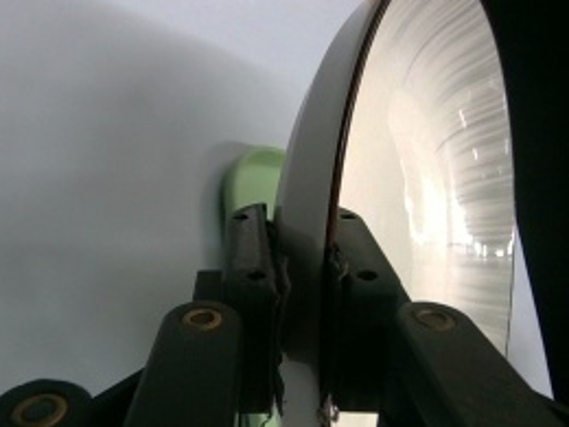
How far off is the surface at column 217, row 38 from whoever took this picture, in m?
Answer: The depth is 0.282 meters.
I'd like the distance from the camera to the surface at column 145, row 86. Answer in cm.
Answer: Its depth is about 23.1 centimeters.
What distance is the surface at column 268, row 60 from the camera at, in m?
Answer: Around 0.317 meters.
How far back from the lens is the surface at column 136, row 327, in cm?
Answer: 19.9 centimeters.
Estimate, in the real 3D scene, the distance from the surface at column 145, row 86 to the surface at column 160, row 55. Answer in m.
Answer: Looks like 0.024 meters.
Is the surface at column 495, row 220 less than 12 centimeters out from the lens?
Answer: no
